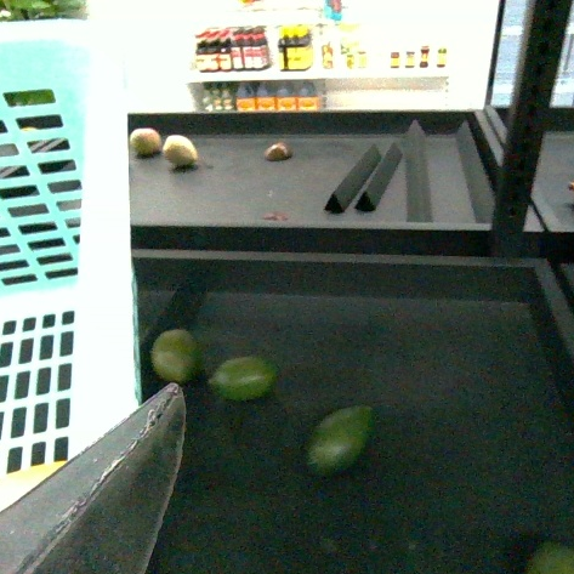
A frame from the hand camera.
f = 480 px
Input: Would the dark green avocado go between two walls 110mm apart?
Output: Yes
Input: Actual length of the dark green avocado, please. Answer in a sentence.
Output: The object referred to as the dark green avocado is roughly 86mm long.
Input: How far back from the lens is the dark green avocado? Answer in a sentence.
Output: As far as I can tell, the dark green avocado is 548mm from the camera.
